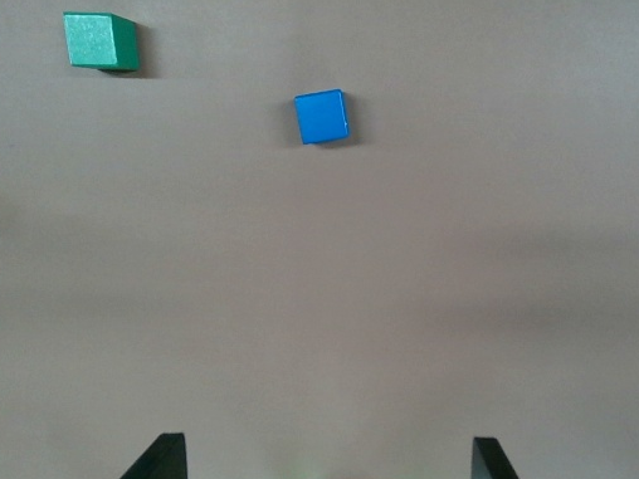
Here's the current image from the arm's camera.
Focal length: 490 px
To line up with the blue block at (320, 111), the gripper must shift left.
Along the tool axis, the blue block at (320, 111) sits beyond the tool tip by 37.0 cm.
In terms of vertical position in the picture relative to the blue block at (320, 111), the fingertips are further down.
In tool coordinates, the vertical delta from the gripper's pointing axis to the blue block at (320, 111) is 18.6 cm up.
